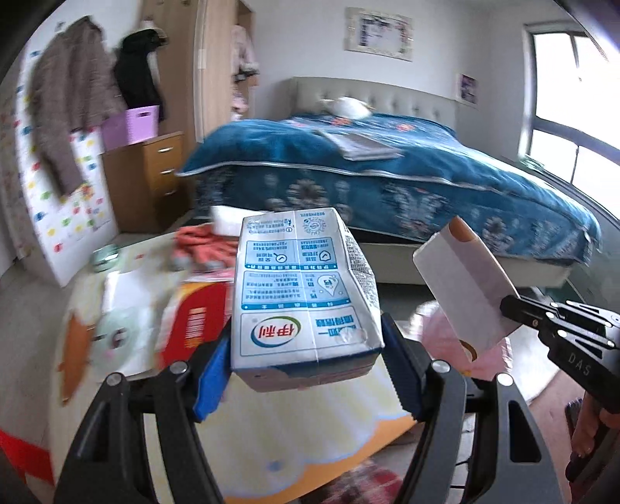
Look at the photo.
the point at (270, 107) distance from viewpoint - 85.1 inches
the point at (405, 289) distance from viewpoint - 36.9 inches
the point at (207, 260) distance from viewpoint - 13.4 inches
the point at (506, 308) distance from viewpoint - 5.5 inches
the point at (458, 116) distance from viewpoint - 74.5 inches
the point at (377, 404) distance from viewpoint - 7.1 inches
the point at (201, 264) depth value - 13.1 inches
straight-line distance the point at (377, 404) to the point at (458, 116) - 114.3 inches
